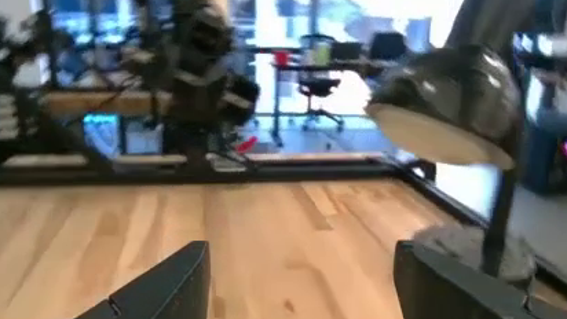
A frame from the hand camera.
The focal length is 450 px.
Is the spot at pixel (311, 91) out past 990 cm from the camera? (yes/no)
No.
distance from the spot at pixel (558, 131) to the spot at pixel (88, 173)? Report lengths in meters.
3.434 m.
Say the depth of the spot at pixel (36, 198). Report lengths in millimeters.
656 mm.
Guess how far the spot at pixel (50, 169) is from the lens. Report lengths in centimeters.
73.8 cm.
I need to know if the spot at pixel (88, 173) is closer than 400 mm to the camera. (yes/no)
No.
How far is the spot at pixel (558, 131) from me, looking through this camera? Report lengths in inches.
129.1 in.
